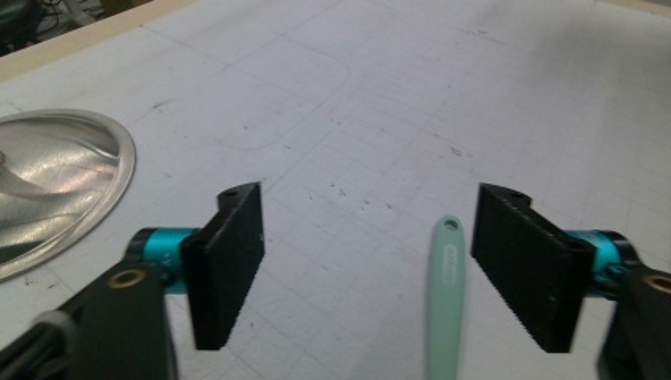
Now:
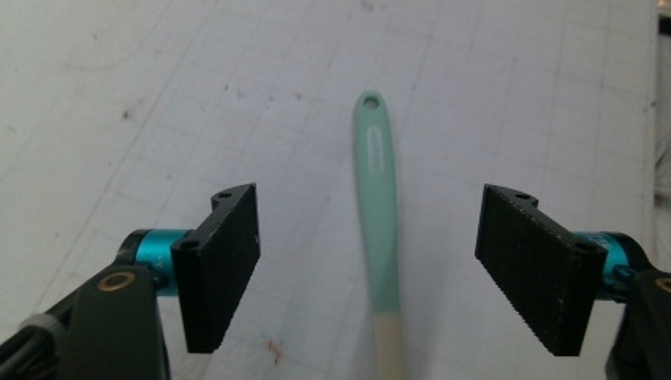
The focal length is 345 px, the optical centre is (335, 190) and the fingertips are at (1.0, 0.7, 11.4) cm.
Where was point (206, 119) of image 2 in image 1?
[311, 204]
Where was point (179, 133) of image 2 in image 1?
[287, 209]
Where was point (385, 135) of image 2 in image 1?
[460, 254]
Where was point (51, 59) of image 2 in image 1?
[210, 135]
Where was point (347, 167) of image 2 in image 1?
[421, 273]
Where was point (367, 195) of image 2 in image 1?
[437, 302]
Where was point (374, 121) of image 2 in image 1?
[451, 240]
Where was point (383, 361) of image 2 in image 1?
out of view
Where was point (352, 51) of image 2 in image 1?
[439, 182]
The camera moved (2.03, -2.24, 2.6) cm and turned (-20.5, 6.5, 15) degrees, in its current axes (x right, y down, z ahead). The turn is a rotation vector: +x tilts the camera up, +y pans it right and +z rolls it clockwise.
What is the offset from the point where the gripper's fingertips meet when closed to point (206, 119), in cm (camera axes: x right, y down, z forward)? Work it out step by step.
Same point in image 1: (311, 204)
Lens distortion: small
With the camera's turn undone = (311, 204) rotated by (20.5, -6.5, -15) degrees = (257, 89)
Shift in x = 257 - 206 = 51 px
Pixels from centre = 257 - 335 = -78 px
Depth = (focal length * move right - pixels from centre * move ahead) / shift = (345 * 2.03 - (-78) * 2.6) / 51 = (700.35 - (-202.8)) / 51 = 903.15 / 51 = 17.7 cm
Right of the camera = (x - centre x) * depth / focal length = (206 - 335) * 17.7 / 345 = -6.6 cm
Down from the camera = (y - centre y) * depth / focal length = (119 - 190) * 17.7 / 345 = -3.6 cm
From the fingertips = (right, down, depth) - fingertips = (-6.6, -3.6, 17.7) - (1.0, 0.7, 11.4) = (-7.6, -4.3, 6.3) cm
Would closing now pinch that exact spot? no
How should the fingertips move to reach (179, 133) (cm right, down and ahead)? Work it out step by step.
Same point in image 1: (287, 209)
Lens distortion: small
With the camera's turn undone = (287, 209) rotated by (20.5, -6.5, -15) degrees = (234, 101)
Shift in x = 234 - 179 = 55 px
Pixels from centre = 234 - 335 = -101 px
Depth = (focal length * move right - pixels from centre * move ahead) / shift = (345 * 2.03 - (-101) * 2.6) / 55 = (700.35 - (-262.6)) / 55 = 962.95 / 55 = 17.5 cm
Right of the camera = (x - centre x) * depth / focal length = (179 - 335) * 17.5 / 345 = -7.9 cm
Down from the camera = (y - centre y) * depth / focal length = (133 - 190) * 17.5 / 345 = -2.9 cm
From the fingertips = (right, down, depth) - fingertips = (-7.9, -2.9, 17.5) - (1.0, 0.7, 11.4) = (-8.9, -3.6, 6.1) cm
Would closing now pinch that exact spot? no
